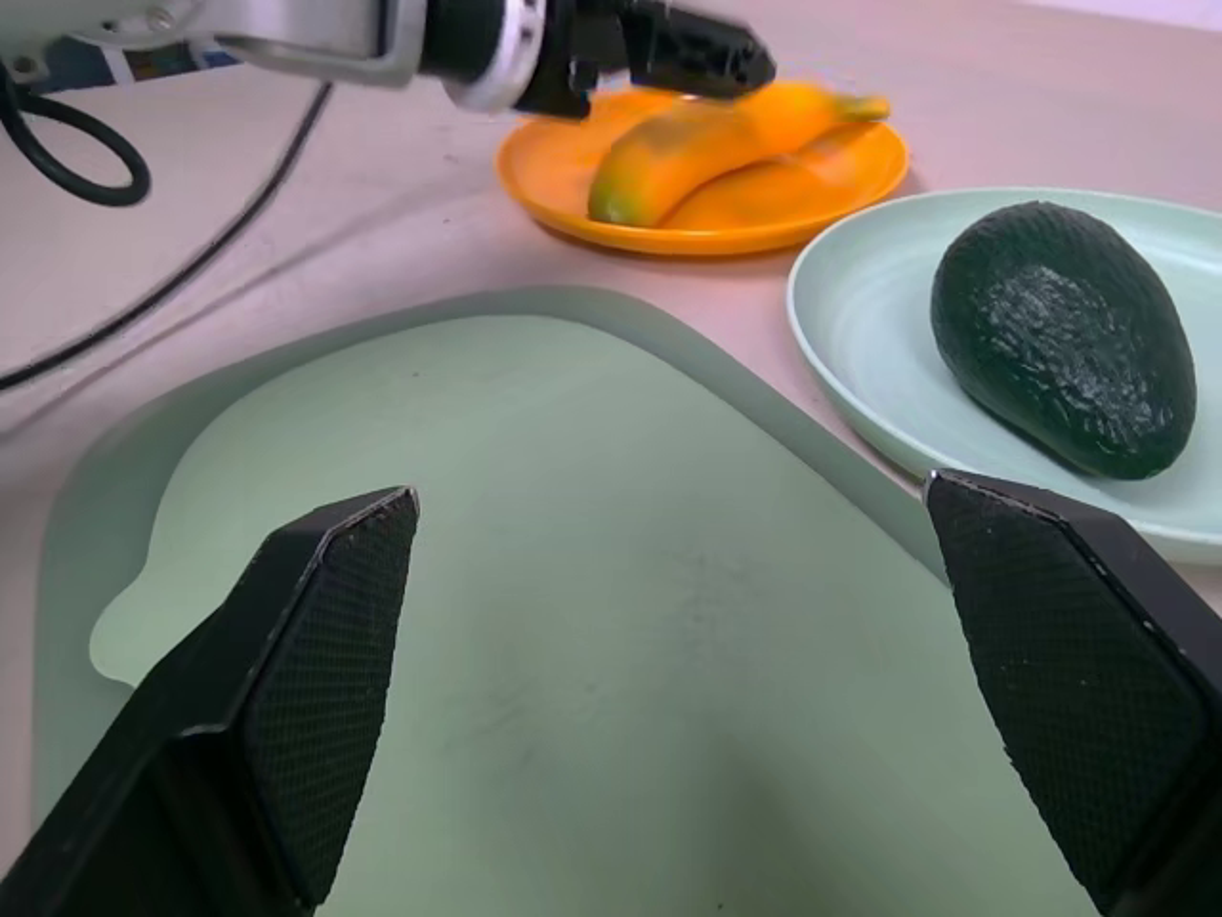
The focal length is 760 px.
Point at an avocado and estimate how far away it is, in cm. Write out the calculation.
Pixel: (1060, 337)
Opposite edges: (948, 250), (1194, 418)
Size in the image = sqrt((1194 - 948)**2 + (418 - 250)**2) = 298 px
Physical size ~ 8.4 cm
Distance = focal length * physical size / size in the image = 760 * 8.4 / 298 = 21.4 cm
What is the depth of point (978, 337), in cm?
22.5
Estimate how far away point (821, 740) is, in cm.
15.8
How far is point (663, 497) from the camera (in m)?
0.215
